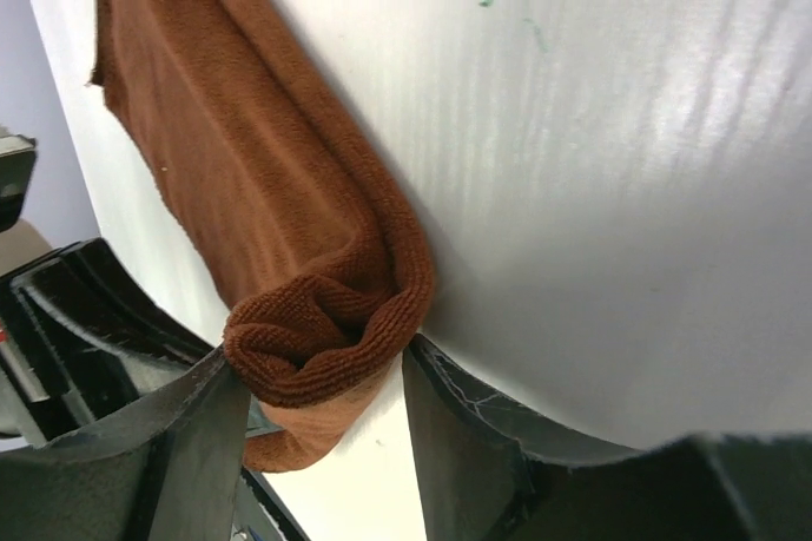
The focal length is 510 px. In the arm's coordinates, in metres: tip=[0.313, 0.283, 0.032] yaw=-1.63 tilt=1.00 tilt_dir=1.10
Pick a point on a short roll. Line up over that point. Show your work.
Short roll: pixel (329, 331)
Where the gripper would land: (391, 313)
Offset right in the picture ≈ 0.006 m, ignoring height (the point only appears left of the landing spot because of the viewpoint)
Offset up in the picture ≈ 0.008 m, ignoring height (the point only appears below the landing spot because of the viewpoint)
Picture right, in the arm's axes = (cos(yaw), sin(yaw)) = (cos(-1.63), sin(-1.63)) = (-0.059, -0.998)
Picture up, in the arm's axes = (-sin(yaw), cos(yaw)) = (0.998, -0.059)
Move = offset right × picture right + offset up × picture up = 0.006 × (-0.059, -0.998) + 0.008 × (0.998, -0.059) = (0.008, -0.006) m
Target = tip + move = (0.313, 0.283) + (0.008, -0.006) = (0.321, 0.277) m
Length of the move = √(0.008² + (-0.006)²) = 0.010 m
Lined up before moving (within 0.02 m)? 0.010 < 0.02, so yes
